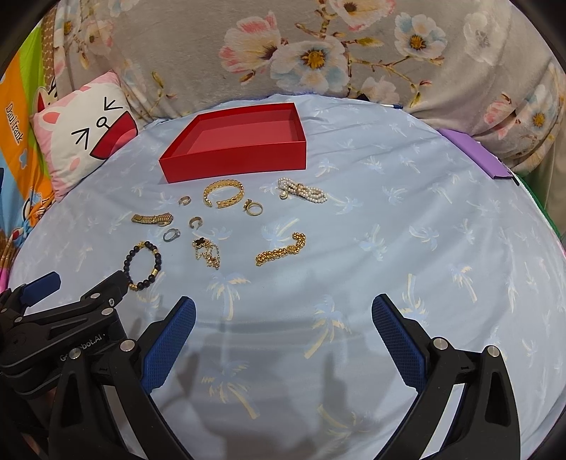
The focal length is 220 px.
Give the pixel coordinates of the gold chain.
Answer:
(281, 250)

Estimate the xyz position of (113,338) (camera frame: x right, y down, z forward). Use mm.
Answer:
(-87, 51, 77)

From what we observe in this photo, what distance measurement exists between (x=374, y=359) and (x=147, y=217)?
1.081ft

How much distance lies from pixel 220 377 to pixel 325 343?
0.091 metres

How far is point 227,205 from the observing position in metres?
0.283

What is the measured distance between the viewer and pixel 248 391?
0.453 ft

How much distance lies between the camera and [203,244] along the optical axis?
0.239m

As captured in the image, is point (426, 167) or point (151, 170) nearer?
point (426, 167)

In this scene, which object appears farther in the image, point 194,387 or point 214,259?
point 214,259

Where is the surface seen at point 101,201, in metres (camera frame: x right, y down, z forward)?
(-0.372, -0.074, 0.326)

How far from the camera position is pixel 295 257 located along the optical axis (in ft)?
0.736

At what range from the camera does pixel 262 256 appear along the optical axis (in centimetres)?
22.7

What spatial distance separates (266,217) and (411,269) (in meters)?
0.179

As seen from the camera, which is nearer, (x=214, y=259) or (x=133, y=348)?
(x=133, y=348)

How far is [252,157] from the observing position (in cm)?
31.5

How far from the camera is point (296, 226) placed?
254 mm

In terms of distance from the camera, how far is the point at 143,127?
0.561 meters

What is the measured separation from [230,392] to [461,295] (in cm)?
24.5
